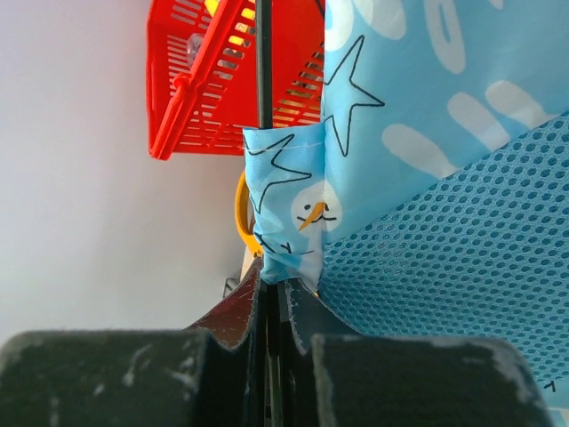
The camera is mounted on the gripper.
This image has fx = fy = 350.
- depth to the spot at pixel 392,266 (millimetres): 129
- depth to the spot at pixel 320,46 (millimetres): 397
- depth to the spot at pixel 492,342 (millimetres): 36
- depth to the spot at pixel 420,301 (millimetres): 137
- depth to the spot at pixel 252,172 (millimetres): 109
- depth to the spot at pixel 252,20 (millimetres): 338
